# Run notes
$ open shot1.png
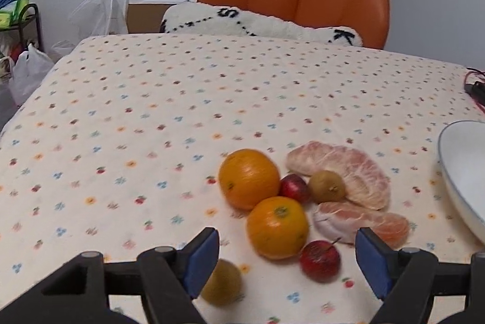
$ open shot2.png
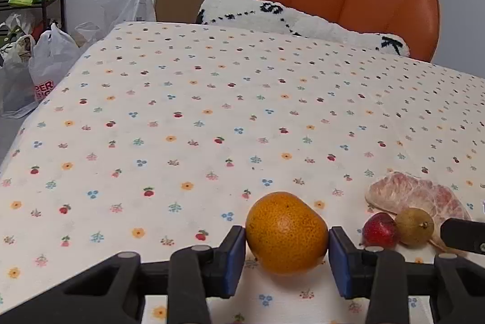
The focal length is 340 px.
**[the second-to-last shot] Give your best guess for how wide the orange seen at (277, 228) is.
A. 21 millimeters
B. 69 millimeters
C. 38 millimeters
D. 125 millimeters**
C

